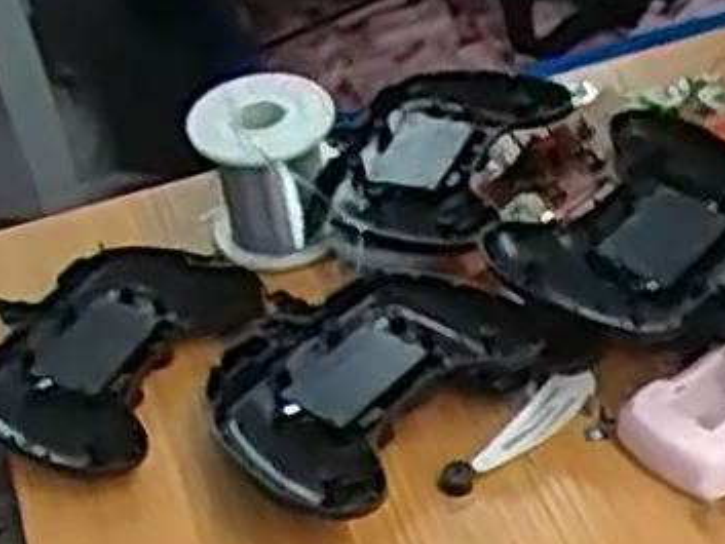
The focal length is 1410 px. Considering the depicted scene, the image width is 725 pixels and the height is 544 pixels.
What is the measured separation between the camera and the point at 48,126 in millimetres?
1275

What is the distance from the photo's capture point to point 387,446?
53.7 centimetres

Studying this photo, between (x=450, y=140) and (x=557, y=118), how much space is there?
5.3 centimetres

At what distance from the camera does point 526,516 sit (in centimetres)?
52.9

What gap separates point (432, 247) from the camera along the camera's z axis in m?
0.606

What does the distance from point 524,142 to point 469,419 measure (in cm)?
16.1

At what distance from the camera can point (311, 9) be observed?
1422 mm

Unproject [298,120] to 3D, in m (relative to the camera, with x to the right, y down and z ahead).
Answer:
(-0.027, -0.065, 0.619)

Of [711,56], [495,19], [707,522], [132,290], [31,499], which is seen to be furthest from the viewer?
[495,19]

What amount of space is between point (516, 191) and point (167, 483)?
0.205 meters

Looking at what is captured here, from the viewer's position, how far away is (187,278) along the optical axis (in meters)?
0.620

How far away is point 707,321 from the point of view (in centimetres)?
54.3

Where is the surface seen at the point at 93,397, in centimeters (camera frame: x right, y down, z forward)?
(-10.9, 5.1, 58.1)

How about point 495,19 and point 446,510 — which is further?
point 495,19

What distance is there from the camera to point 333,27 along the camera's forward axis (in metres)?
1.412

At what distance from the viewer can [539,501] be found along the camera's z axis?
53.2 cm

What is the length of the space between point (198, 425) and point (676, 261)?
0.678 feet

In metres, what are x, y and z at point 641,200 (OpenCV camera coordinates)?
(0.114, -0.029, 0.578)

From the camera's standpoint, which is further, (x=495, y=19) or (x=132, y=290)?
(x=495, y=19)

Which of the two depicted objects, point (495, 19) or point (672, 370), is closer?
point (672, 370)

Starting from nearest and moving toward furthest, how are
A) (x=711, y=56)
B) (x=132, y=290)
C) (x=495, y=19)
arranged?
(x=132, y=290) < (x=711, y=56) < (x=495, y=19)

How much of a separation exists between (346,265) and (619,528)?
18.4cm

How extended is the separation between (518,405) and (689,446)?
7.5cm
